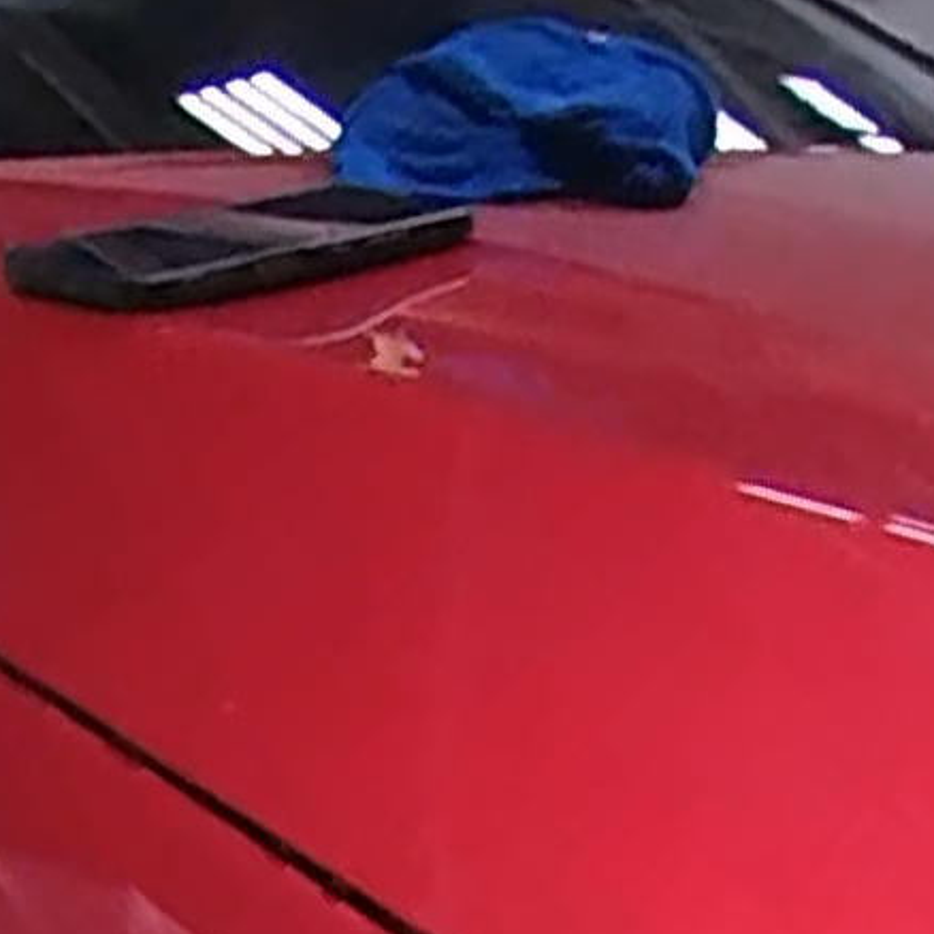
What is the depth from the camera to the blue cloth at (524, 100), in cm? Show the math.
Edges: (346, 110), (717, 120)
Physical span parallel to the image plane ≈ 16.2 cm
Span in pixels = √((717 − 346)² + (120 − 110)²) = 371 px
Focal length ≈ 1640 px
Distance from the camera = focal length × physical span ÷ span in pixels = 1640 × 16.2 ÷ 371 = 71.6 cm
